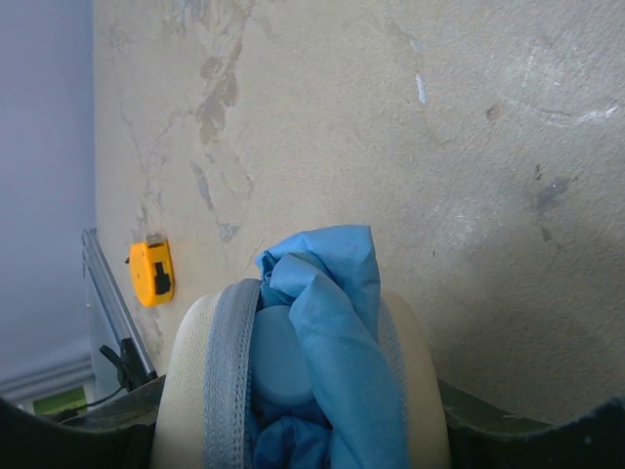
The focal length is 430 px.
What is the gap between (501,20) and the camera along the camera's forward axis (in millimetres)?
115

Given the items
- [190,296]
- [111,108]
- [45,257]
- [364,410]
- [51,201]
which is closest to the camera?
[364,410]

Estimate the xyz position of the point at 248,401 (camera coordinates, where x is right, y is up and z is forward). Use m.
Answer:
(-0.012, -0.031, 0.078)

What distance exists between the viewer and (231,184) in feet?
0.817

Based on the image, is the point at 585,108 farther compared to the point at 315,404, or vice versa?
the point at 585,108

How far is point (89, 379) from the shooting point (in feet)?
2.474

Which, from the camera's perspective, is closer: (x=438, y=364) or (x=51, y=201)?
(x=438, y=364)

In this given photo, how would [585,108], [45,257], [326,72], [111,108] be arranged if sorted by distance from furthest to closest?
[45,257]
[111,108]
[326,72]
[585,108]

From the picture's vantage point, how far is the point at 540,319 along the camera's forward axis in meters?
0.118

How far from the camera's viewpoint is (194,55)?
0.262m

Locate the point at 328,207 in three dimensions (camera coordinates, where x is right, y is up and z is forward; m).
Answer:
(0.007, 0.012, 0.183)

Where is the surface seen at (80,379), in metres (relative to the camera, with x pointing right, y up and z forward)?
(-0.415, -0.259, 0.743)

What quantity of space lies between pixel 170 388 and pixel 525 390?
0.102 metres

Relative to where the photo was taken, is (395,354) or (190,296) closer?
(395,354)

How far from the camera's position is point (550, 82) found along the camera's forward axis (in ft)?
0.352

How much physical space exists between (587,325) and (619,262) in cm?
1.9

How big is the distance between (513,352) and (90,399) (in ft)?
2.717

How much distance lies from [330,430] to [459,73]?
0.105 metres

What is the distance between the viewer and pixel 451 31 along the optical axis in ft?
0.415

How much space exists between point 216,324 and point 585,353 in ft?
0.312

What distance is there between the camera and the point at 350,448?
0.071 meters

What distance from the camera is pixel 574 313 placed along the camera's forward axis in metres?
0.111

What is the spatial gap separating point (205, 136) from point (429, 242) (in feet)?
0.577
